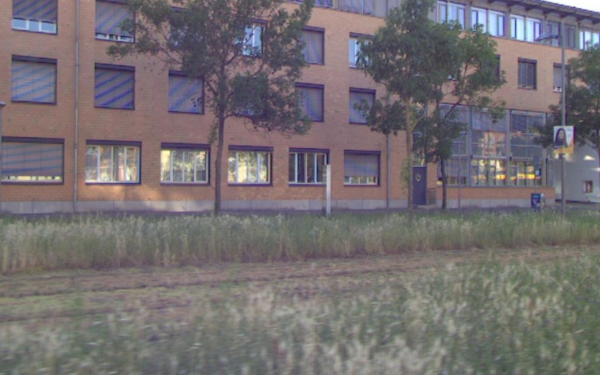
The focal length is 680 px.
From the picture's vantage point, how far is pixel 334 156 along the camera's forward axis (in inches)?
1553

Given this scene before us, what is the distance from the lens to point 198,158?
35476 mm

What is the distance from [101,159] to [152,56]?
551 cm

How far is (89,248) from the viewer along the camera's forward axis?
438 inches

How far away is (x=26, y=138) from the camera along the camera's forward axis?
30.4 metres

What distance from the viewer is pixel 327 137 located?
39191 millimetres

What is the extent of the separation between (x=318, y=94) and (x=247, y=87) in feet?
48.6

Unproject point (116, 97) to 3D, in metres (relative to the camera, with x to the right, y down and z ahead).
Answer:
(-9.01, -4.23, 32.64)

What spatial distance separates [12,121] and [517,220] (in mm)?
22384

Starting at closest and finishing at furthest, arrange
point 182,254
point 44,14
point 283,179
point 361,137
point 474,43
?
point 182,254 < point 44,14 < point 474,43 < point 283,179 < point 361,137

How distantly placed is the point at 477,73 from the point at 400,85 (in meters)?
16.3

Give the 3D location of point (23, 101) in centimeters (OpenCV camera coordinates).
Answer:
(-1255, -376, 3006)

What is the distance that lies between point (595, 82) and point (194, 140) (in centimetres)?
2385

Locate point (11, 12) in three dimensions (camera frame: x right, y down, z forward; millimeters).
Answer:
(-13095, -7630, 29973)

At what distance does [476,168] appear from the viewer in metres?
46.3

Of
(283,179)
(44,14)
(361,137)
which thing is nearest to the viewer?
(44,14)

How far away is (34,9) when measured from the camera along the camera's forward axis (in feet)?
100

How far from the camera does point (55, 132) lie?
3091 centimetres

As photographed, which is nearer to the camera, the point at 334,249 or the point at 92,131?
the point at 334,249

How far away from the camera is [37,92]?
3064 centimetres

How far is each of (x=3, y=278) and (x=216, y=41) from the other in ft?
69.3

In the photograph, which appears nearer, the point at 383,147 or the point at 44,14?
the point at 44,14

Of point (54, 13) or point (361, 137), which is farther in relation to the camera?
point (361, 137)
